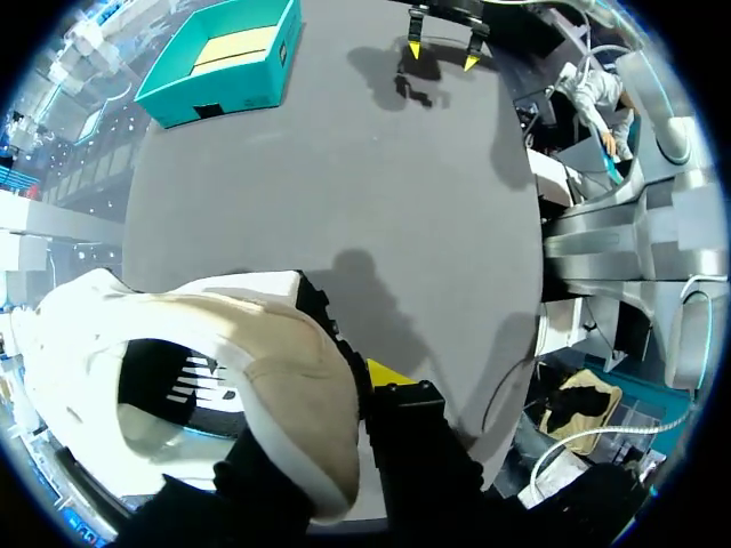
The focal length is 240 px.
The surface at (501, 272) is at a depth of 44 centimeters.
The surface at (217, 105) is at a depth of 34 centimeters.
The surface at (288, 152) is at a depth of 39 centimeters.
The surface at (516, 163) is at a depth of 45 centimeters.
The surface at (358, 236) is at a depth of 41 centimeters.
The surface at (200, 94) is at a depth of 29 centimeters.
